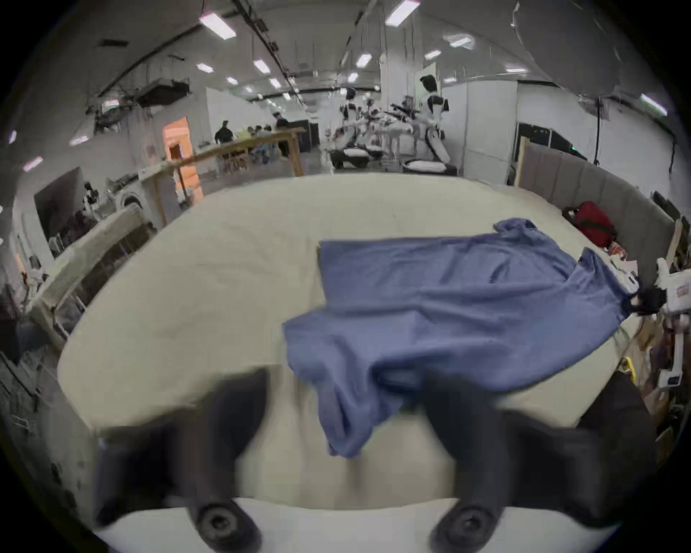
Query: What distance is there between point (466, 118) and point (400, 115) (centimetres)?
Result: It comes to 135.0 cm.
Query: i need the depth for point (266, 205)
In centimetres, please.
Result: 63.5 cm, roughly.
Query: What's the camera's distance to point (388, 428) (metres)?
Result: Estimated at 0.148 m.
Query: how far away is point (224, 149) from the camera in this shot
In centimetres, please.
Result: 132.3 cm or so.
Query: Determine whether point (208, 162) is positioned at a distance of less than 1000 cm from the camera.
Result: Yes.
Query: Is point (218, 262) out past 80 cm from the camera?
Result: No.
